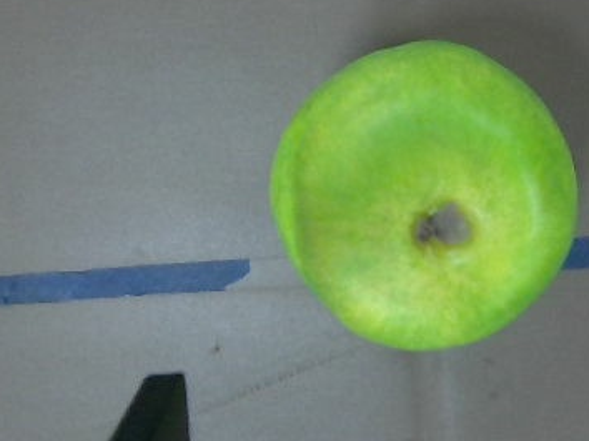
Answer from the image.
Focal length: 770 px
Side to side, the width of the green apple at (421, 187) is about 7.5 centimeters.
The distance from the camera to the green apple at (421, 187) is 18.4 centimeters.
